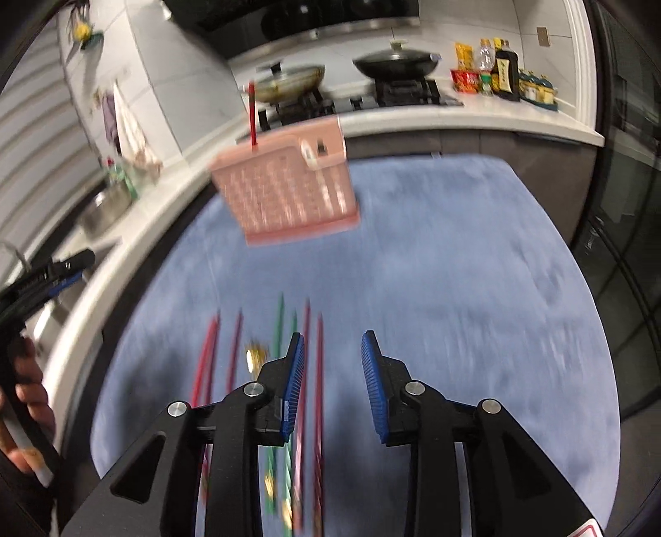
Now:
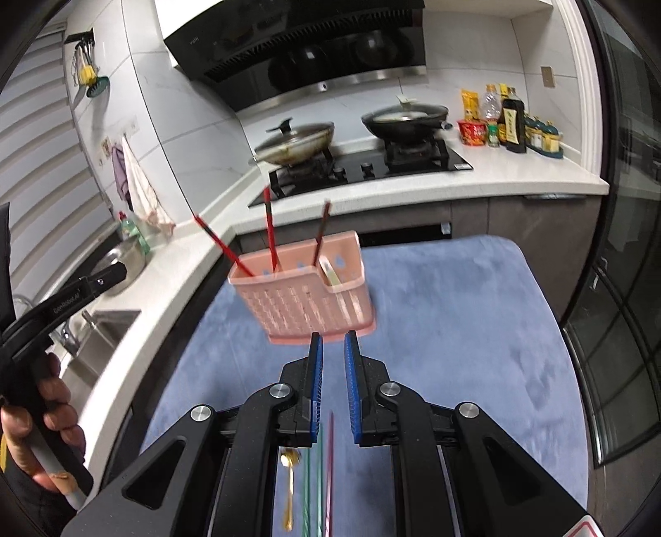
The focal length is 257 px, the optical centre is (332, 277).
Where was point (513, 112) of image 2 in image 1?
[506, 61]
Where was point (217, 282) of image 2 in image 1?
[199, 207]
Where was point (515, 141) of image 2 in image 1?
[508, 89]
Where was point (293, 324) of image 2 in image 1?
[271, 217]
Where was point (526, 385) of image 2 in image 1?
[534, 278]
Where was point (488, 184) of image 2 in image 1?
[478, 116]
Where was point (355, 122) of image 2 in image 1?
[347, 68]
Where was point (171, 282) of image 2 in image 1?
[154, 210]
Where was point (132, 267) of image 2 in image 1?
[117, 205]
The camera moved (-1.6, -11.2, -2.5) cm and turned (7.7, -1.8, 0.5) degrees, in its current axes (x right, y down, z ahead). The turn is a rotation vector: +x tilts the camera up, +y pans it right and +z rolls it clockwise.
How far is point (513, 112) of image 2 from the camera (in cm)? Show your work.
Same point in image 1: (506, 61)
Lens distortion: too large to triangulate
Estimated depth ≈ 60.6 cm
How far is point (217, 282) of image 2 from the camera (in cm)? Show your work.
Same point in image 1: (199, 207)
Lens distortion: too large to triangulate
Estimated depth ≈ 69.9 cm
